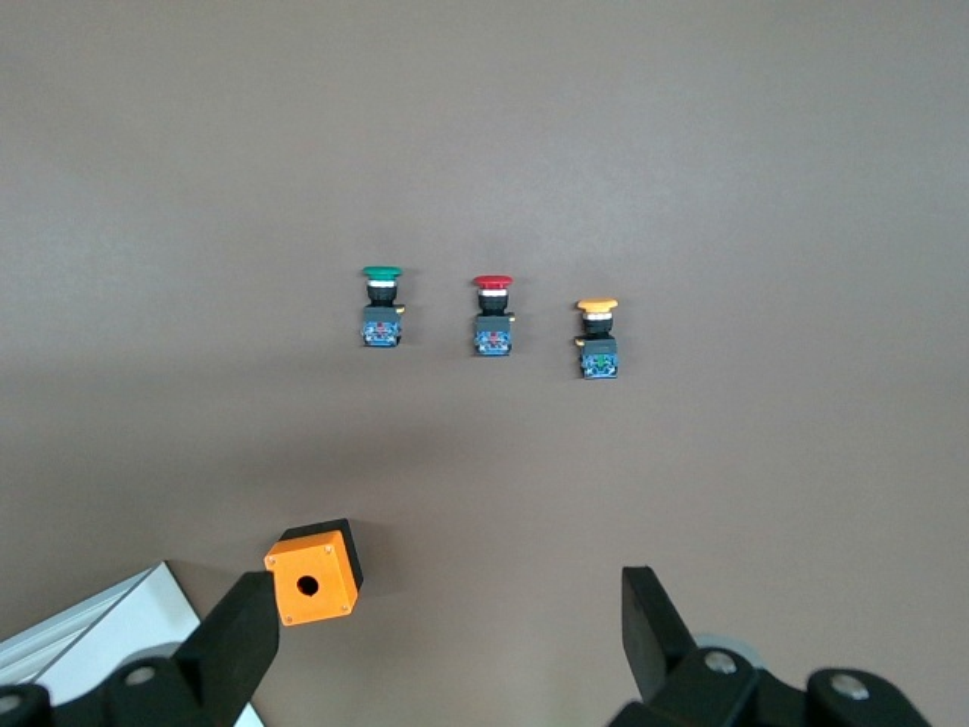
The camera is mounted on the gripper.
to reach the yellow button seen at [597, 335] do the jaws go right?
yep
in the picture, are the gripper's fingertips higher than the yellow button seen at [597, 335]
nope
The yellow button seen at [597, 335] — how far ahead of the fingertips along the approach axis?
0.431 meters
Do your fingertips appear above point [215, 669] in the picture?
yep
